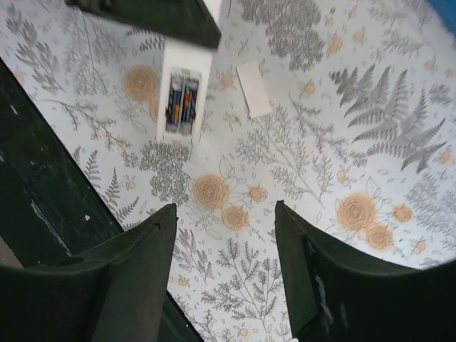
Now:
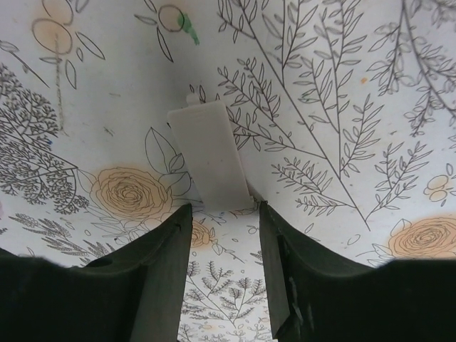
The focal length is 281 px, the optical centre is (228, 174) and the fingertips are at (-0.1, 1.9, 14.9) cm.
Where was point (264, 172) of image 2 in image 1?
[267, 174]
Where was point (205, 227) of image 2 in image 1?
[243, 211]
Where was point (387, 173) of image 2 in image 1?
[318, 171]
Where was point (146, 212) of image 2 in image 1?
[215, 203]
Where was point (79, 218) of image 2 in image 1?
[181, 210]
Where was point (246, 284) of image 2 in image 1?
[268, 265]
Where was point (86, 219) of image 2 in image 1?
[184, 210]
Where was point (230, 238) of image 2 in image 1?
[256, 220]
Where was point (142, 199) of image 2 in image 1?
[214, 193]
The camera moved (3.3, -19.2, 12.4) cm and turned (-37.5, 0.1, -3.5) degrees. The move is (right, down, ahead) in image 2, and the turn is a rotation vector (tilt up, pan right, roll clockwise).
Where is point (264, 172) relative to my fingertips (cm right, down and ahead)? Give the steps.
In image 1: (267, 174)
Lens distortion: small
Corrected for the turn = (267, 174) rotated by (37.5, -0.1, 3.5) degrees = (283, -38)
Shift in y = -38 − 172 = -210 px
Pixels from centre = -38 − 174 = -212 px
Depth = (focal length × move down − pixels from centre × move ahead) ÷ shift = (281 × (-19.2) − (-212) × 12.4) ÷ (-210) = (-5395.2 − (-2628.8)) ÷ (-210) = -2766.4 ÷ (-210) = 13.2 cm
Right of the camera = (x − centre x) × depth ÷ focal length = (264 − 228) × 13.2 ÷ 281 = 1.7 cm
Down from the camera = (y − centre y) × depth ÷ focal length = (172 − 174) × 13.2 ÷ 281 = -0.1 cm
From the fingertips = (right, down, depth) − fingertips = (1.7, -0.1, 13.2) − (-0.1, 1.9, 14.9) = (1.8, -2.0, -1.7) cm
Between the fingers? no
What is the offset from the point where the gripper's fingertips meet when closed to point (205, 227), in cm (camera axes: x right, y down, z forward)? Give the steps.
In image 1: (243, 211)
Lens distortion: small
Corrected for the turn = (243, 211) rotated by (37.5, -0.1, 3.5) degrees = (248, 13)
Shift in y = 13 − 227 = -214 px
Pixels from centre = 13 − 174 = -161 px
Depth = (focal length × move down − pixels from centre × move ahead) ÷ shift = (281 × (-19.2) − (-161) × 12.4) ÷ (-214) = (-5395.2 − (-1996.4)) ÷ (-214) = -3398.8 ÷ (-214) = 15.9 cm
Right of the camera = (x − centre x) × depth ÷ focal length = (205 − 228) × 15.9 ÷ 281 = -1.3 cm
Down from the camera = (y − centre y) × depth ÷ focal length = (227 − 174) × 15.9 ÷ 281 = 3.0 cm
From the fingertips = (right, down, depth) − fingertips = (-1.3, 3.0, 15.9) − (-0.1, 1.9, 14.9) = (-1.2, 1.1, 1.0) cm
Between the fingers? maybe
